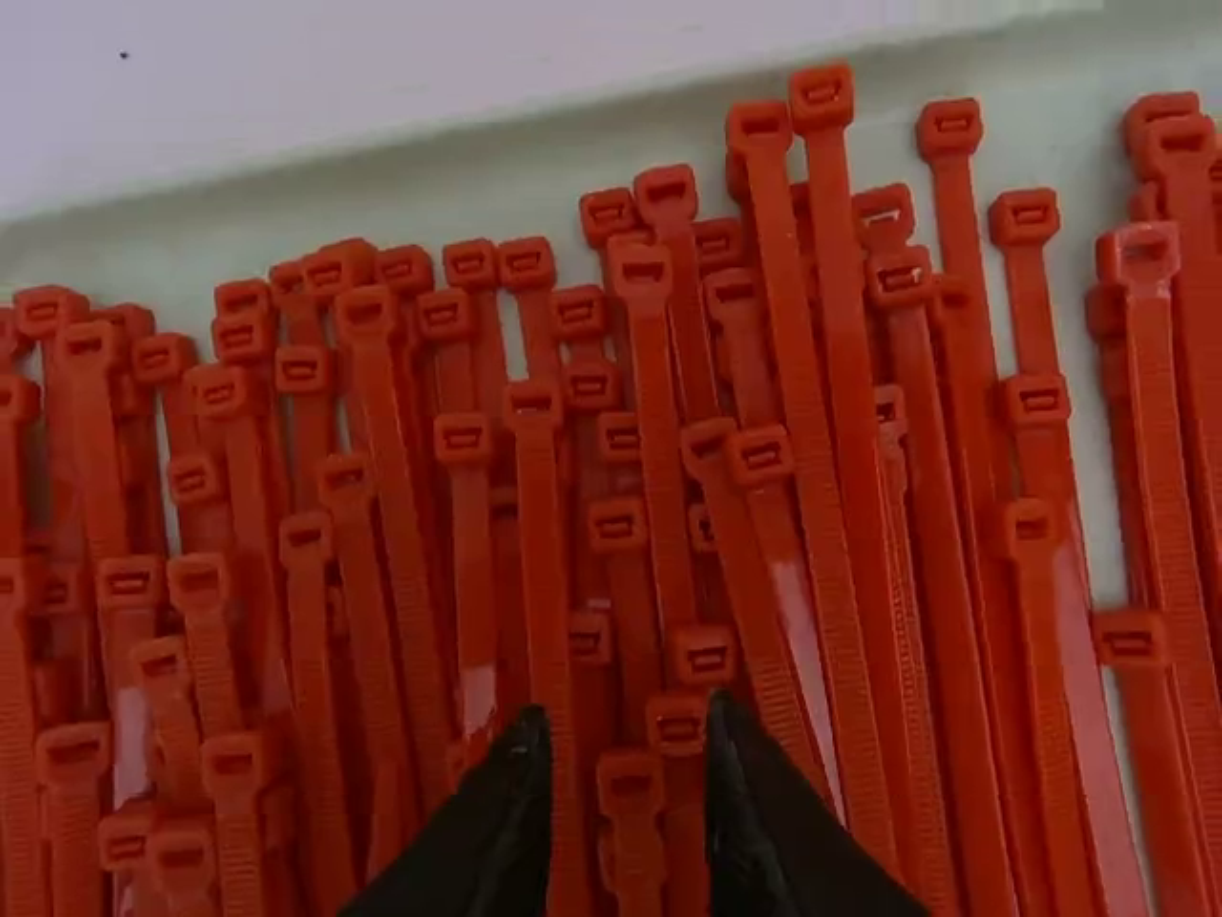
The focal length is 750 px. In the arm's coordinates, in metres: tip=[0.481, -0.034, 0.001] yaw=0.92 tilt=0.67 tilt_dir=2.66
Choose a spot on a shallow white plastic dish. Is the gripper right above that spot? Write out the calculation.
Shallow white plastic dish: pixel (1054, 86)
Going straight down, the gripper lands at: (642, 723)
Error right in the picture ≈ 0.069 m
Error up in the picture ≈ 0.101 m
Picture right, in the arm's axes = (cos(yaw), sin(yaw)) = (cos(0.92), sin(0.92)) = (0.606, 0.796)
Picture up, in the arm's axes = (-sin(yaw), cos(yaw)) = (-0.796, 0.606)
Move = error right * picture right + error up * picture up = 0.069 * (0.606, 0.796) + 0.101 * (-0.796, 0.606) = (-0.039, 0.116) m
New position = tip + move = (0.481, -0.034) + (-0.039, 0.116) = (0.442, 0.082) m
Length of the move = sqrt((-0.039)^2 + 0.116^2) = 0.122 m
Lined up (within 0.02 m)? 0.122 >= 0.02, so no
